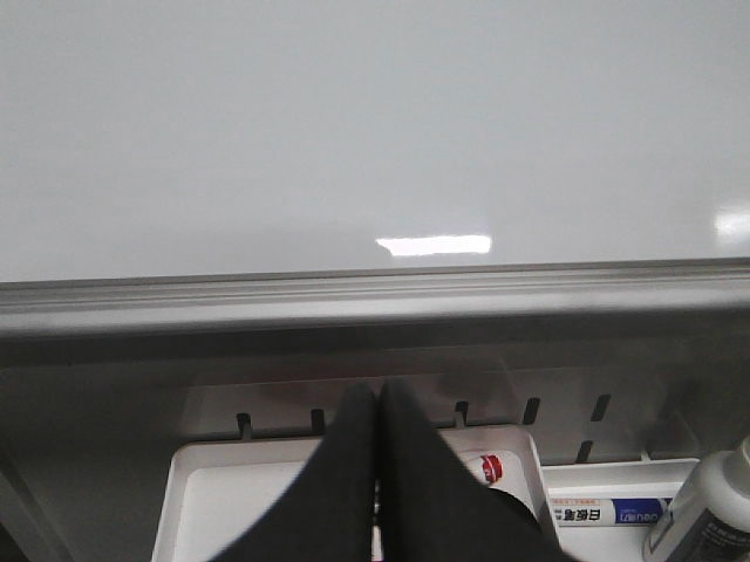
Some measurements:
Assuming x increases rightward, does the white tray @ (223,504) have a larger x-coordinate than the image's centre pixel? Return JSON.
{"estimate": "no"}
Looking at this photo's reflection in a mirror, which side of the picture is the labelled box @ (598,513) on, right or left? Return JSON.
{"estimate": "left"}
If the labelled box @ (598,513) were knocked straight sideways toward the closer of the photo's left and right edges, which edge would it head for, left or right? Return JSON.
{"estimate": "right"}
